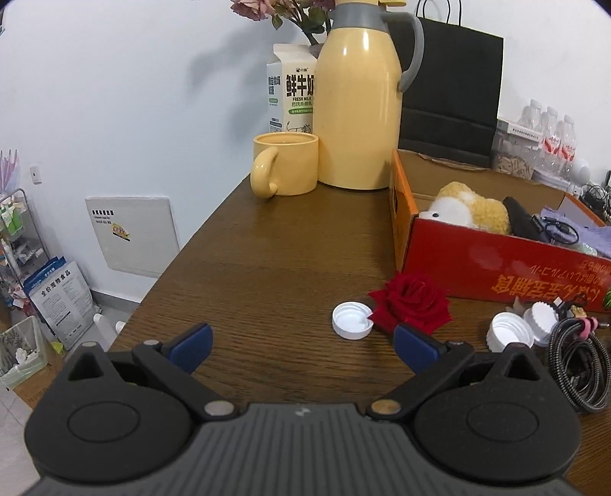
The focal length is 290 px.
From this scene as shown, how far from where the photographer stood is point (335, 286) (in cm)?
24.3

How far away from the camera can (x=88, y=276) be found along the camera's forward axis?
1.09 metres

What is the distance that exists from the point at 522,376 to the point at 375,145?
37.4 cm

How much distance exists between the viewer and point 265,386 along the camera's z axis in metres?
0.16

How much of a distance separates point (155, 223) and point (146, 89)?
43.0 centimetres

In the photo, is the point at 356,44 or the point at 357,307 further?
the point at 356,44

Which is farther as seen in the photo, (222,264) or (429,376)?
(222,264)

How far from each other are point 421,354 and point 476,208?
0.795 feet

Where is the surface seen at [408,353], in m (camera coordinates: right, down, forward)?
(0.047, 0.045, 0.118)

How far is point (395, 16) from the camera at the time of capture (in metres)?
0.28

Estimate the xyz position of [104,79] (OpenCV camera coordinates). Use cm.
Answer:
(-61.1, -53.5, 58.8)

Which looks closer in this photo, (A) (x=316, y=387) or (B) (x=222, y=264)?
(A) (x=316, y=387)

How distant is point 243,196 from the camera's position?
0.40 m

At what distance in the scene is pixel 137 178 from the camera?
76.8cm

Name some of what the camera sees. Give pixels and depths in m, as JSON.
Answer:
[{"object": "red rose", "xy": [414, 305], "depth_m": 0.178}, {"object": "red cardboard box", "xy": [496, 263], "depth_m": 0.195}, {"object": "white bottle cap", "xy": [352, 320], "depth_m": 0.200}, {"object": "tabletop", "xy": [267, 248], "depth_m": 0.292}]

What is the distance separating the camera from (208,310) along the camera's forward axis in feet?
0.71

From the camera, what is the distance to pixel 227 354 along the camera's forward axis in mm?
183

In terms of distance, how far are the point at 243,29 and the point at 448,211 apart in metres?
0.61
